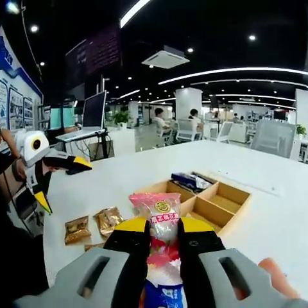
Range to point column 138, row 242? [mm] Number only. 66
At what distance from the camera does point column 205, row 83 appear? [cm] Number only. 453.3
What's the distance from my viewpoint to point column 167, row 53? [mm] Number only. 2414
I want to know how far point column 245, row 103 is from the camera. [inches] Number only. 169.1
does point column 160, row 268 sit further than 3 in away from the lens yes
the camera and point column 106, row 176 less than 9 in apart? no
